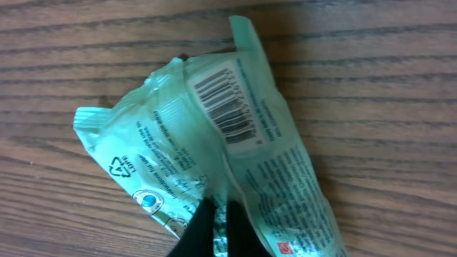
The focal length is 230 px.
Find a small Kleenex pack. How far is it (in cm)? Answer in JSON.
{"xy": [196, 139], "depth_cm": 7.8}
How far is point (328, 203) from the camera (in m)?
0.10
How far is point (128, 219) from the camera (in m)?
0.13
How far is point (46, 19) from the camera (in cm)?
9.2
